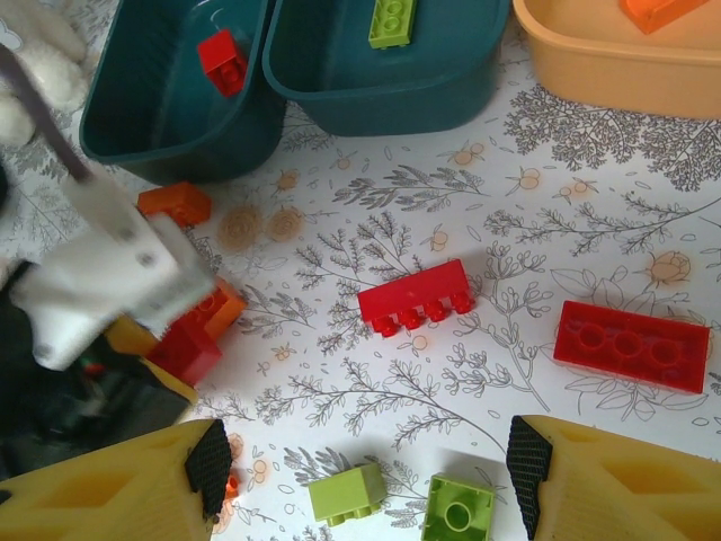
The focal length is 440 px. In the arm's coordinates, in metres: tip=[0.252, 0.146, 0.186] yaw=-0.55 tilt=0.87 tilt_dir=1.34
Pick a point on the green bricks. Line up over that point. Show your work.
Green bricks: at (349, 493)
Spot straight below the gripper: (474, 440)
Offset right in the picture ≈ -0.062 m
Offset up in the picture ≈ -0.025 m
Picture right, in the arm's axes = (cos(yaw), sin(yaw)) = (cos(-0.55), sin(-0.55)) = (0.853, -0.523)
Picture up, in the arm's axes = (-sin(yaw), cos(yaw)) = (0.523, 0.853)
Move = offset right * picture right + offset up * picture up = -0.062 * (0.853, -0.523) + (-0.025) * (0.523, 0.853) = (-0.066, 0.011) m
Target = tip + move = (0.252, 0.146) + (-0.066, 0.011) = (0.186, 0.157) m
Distance to move = sqrt((-0.066)^2 + 0.011^2) = 0.067 m
Already lined up (within 0.02 m)? 0.067 >= 0.02, so no
